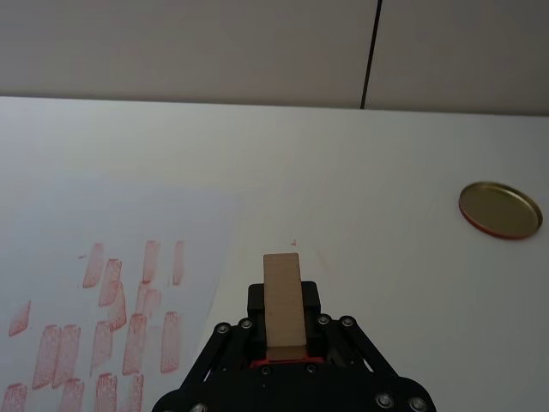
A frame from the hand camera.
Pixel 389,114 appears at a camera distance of 400 millimeters.
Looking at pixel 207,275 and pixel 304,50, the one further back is pixel 304,50.
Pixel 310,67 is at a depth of 399 millimeters.
